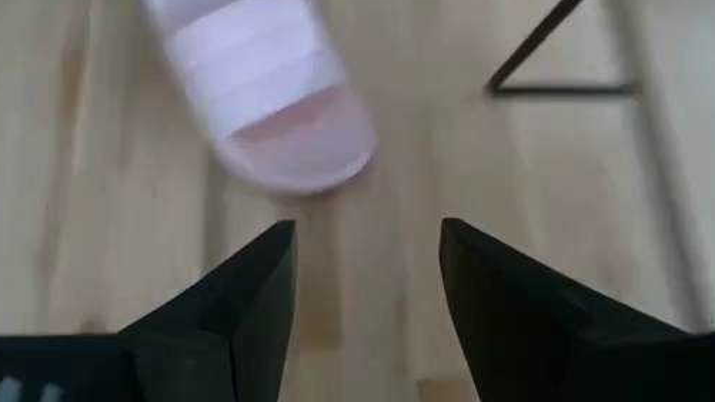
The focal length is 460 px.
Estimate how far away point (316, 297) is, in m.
0.293
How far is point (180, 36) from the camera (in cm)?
27.8
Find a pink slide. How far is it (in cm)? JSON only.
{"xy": [251, 56], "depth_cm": 27.8}
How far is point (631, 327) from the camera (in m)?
0.060
